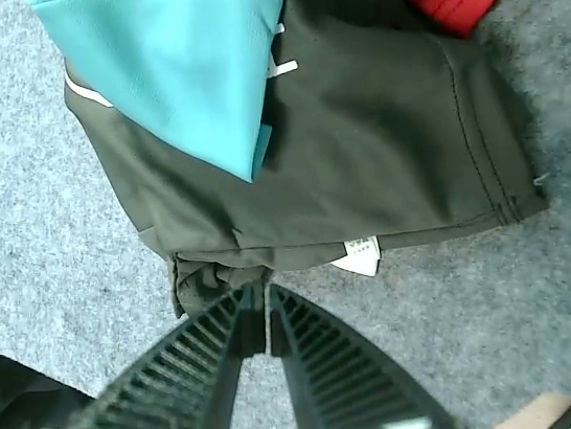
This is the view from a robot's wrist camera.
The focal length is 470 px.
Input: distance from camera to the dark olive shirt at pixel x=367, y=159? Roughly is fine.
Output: 8 inches
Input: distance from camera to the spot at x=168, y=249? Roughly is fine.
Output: 10 inches
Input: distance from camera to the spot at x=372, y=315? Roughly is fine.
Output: 10 inches
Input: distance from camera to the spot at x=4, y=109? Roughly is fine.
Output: 15 inches
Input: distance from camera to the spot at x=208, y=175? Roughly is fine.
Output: 9 inches
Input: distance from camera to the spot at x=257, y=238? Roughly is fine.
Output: 10 inches
